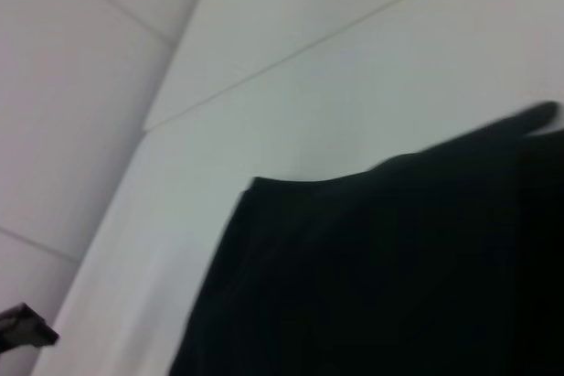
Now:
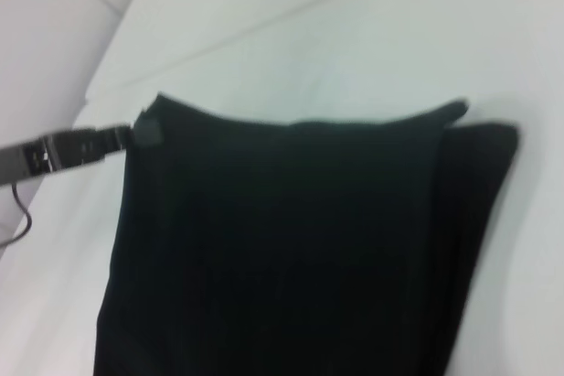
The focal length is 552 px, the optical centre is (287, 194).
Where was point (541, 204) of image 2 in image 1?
out of view
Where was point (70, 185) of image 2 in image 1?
[134, 216]
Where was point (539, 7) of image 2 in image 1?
out of view
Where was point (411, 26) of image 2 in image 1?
[480, 24]
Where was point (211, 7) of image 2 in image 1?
[260, 29]
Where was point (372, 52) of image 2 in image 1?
[438, 56]
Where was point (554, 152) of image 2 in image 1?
out of view
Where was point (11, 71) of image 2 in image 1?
[70, 110]
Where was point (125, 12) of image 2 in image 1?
[174, 43]
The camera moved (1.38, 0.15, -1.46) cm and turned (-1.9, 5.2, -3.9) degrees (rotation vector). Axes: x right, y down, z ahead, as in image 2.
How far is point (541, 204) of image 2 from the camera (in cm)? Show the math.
Match in image 1: out of view, so can't triangulate
Depth by eye ≈ 25.0 cm
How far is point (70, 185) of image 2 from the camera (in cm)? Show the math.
Match in image 1: (134, 216)
Lens distortion: small
Without the rotation = (134, 216) rotated by (1.9, -5.2, 3.9) degrees = (78, 186)
Shift in x = 78 - 70 = 8 px, too small to triangulate
Depth by eye ≈ 71.0 cm
